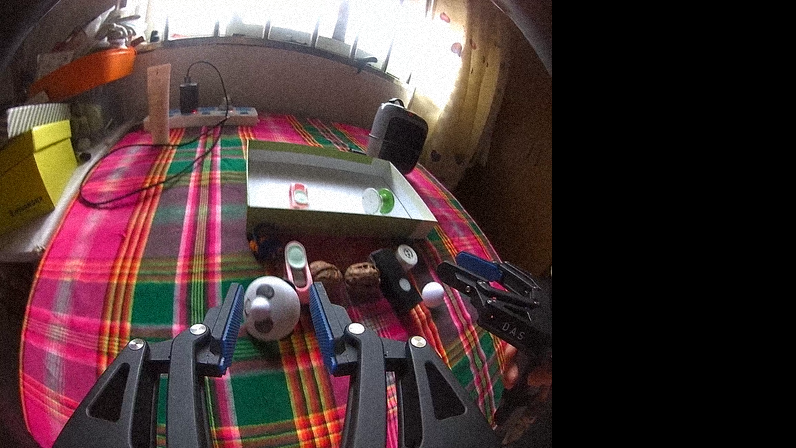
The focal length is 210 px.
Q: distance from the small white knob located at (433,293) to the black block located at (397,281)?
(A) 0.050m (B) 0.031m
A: (A) 0.050m
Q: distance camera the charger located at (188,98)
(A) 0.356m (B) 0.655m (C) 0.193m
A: (A) 0.356m
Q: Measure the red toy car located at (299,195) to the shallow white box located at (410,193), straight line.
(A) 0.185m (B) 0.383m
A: (A) 0.185m
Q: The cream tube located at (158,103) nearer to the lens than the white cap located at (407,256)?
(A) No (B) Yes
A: (A) No
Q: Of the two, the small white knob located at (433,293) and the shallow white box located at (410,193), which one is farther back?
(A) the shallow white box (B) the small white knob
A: (A) the shallow white box
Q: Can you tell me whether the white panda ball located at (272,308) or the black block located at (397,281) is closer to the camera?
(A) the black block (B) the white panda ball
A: (B) the white panda ball
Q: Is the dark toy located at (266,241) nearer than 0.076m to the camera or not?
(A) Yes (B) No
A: (B) No
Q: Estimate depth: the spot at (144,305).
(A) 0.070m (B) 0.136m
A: (B) 0.136m
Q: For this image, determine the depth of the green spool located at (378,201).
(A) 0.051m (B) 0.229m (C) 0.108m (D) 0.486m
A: (B) 0.229m
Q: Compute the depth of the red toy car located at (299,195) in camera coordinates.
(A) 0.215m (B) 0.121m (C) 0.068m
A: (A) 0.215m
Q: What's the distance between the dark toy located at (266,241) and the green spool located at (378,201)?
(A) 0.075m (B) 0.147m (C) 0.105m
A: (B) 0.147m
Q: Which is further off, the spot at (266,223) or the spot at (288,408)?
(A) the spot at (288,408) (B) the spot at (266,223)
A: (B) the spot at (266,223)
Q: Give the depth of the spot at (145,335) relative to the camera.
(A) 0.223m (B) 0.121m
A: (B) 0.121m
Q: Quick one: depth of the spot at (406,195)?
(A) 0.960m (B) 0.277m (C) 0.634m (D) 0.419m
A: (B) 0.277m
